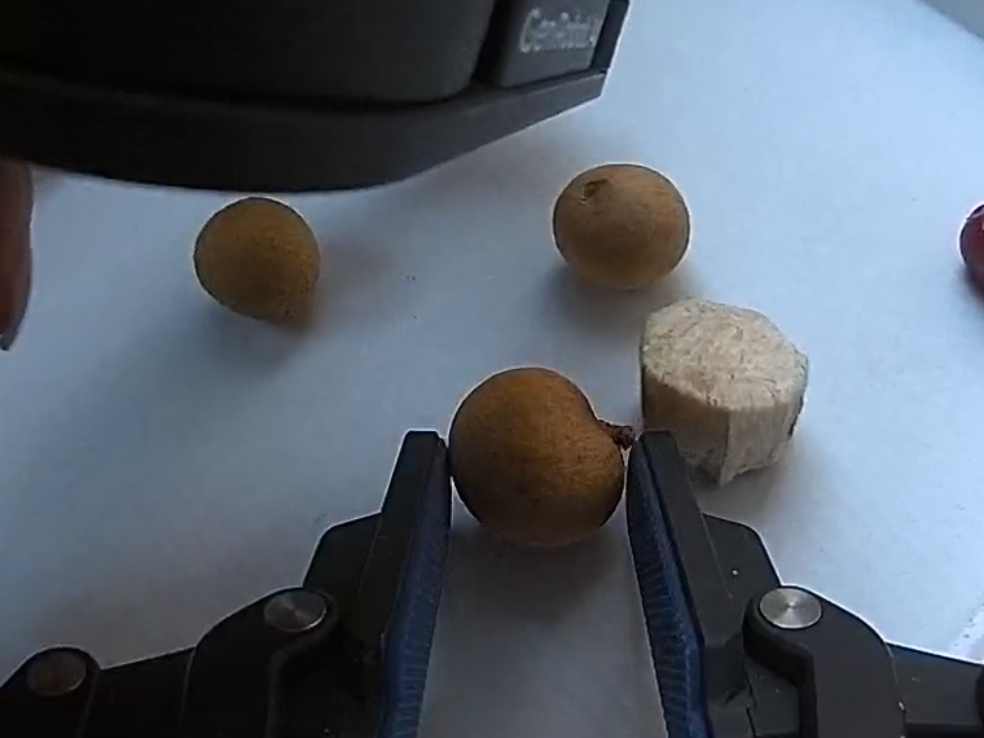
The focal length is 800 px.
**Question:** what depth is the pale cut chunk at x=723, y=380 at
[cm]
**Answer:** 12.0

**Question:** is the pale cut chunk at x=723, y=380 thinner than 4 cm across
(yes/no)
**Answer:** yes

